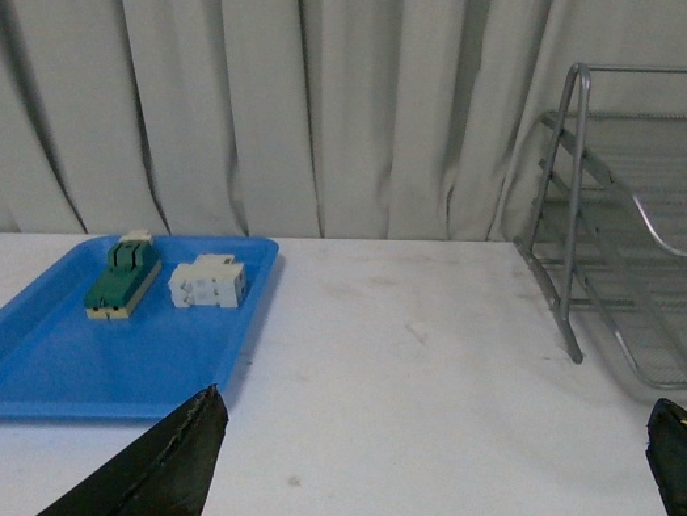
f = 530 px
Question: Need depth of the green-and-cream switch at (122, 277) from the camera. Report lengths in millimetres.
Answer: It's roughly 601 millimetres from the lens.

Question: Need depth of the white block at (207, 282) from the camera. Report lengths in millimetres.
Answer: It's roughly 579 millimetres from the lens.

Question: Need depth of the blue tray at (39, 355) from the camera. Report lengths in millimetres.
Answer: It's roughly 519 millimetres from the lens.

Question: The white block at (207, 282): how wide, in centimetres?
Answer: I'd say 8.5 centimetres.

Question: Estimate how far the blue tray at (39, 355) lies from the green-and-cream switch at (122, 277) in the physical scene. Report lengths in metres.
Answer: I get 0.121 metres.

